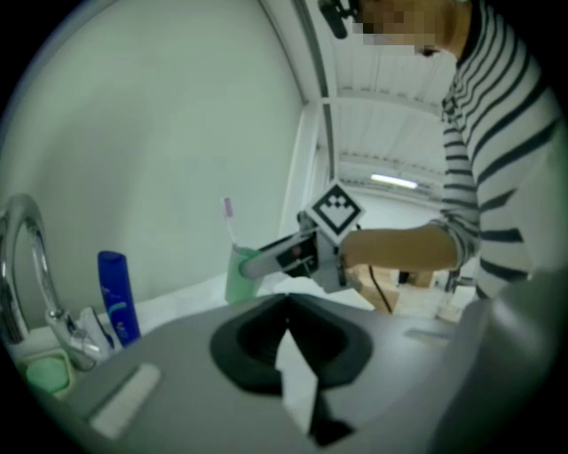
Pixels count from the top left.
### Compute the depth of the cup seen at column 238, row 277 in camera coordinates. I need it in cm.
18.2 cm.

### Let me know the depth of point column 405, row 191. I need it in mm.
2772 mm.

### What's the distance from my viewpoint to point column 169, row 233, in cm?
35.7 cm.

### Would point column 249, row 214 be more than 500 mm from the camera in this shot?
Yes.

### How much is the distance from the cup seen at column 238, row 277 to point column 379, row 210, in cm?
410.4 cm.

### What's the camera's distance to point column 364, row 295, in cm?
151.0 cm.

